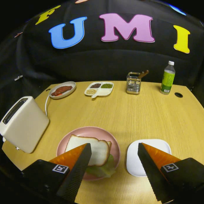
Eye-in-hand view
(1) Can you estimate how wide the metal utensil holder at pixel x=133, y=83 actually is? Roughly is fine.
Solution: 7 cm
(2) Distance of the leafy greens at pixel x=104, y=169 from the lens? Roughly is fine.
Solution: 21 cm
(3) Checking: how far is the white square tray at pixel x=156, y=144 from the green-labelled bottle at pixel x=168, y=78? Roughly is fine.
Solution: 38 cm
